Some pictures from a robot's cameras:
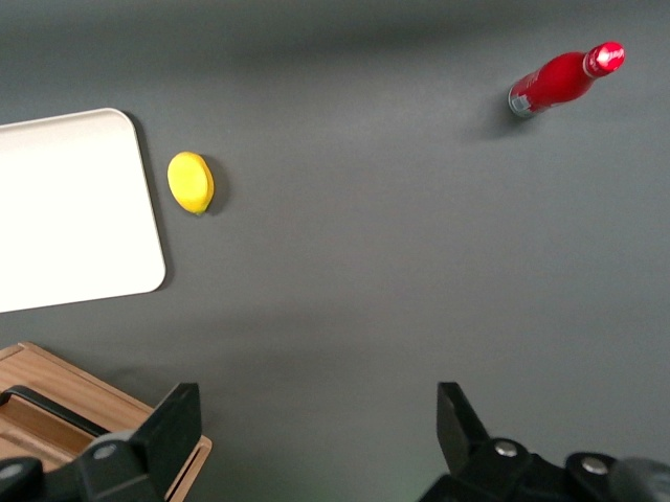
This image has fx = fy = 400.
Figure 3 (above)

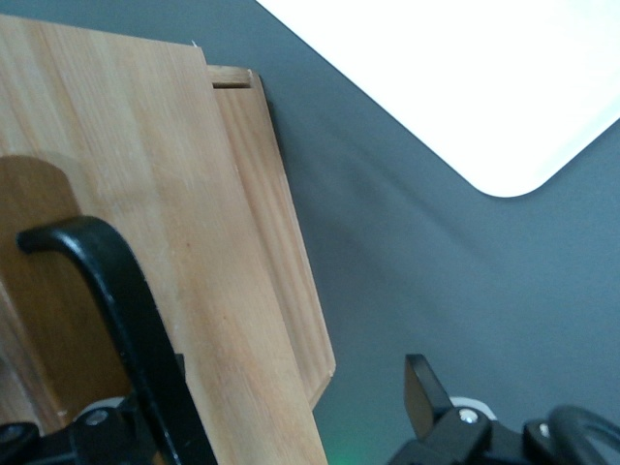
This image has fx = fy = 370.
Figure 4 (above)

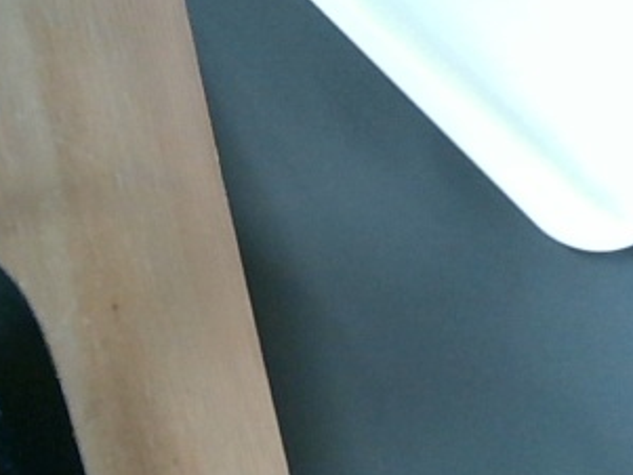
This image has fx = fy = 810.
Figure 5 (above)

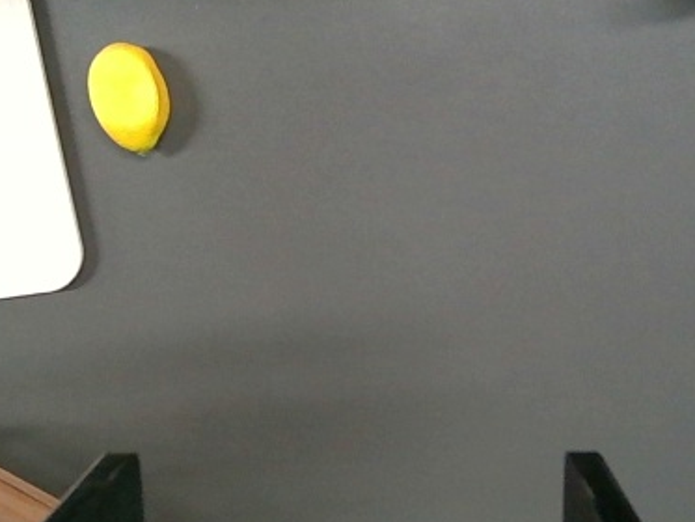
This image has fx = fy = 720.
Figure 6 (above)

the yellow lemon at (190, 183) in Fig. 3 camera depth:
21.8 in
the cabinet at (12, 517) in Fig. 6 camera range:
24.9 in
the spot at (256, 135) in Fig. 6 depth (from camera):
23.4 in
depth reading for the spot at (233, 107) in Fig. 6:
23.3 in
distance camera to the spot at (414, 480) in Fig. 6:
25.6 in
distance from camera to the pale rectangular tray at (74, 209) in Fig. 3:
23.6 in
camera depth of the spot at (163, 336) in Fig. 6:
25.2 in
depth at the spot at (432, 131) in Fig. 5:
14.3 in
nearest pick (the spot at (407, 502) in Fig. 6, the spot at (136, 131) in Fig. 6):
the spot at (136, 131) in Fig. 6
